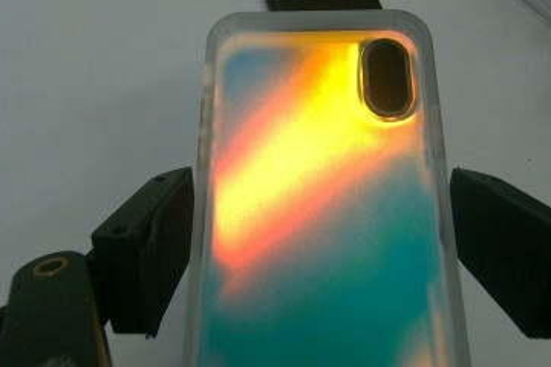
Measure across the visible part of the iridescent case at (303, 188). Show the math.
Real span ≈ 6.7 cm
Edges: (196, 188), (446, 188)
Span in pixels = 446 - 196 = 250 px
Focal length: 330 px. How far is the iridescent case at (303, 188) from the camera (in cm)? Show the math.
Distance from the camera = focal length * real span / span in pixels = 330 * 6.7 / 250 = 8.8 cm
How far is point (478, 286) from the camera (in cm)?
17.1
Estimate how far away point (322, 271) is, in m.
0.083
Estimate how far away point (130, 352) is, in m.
0.135
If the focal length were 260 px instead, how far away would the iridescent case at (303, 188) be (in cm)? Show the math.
Distance from the camera = focal length * real span / span in pixels = 260 * 6.7 / 250 = 7.0 cm
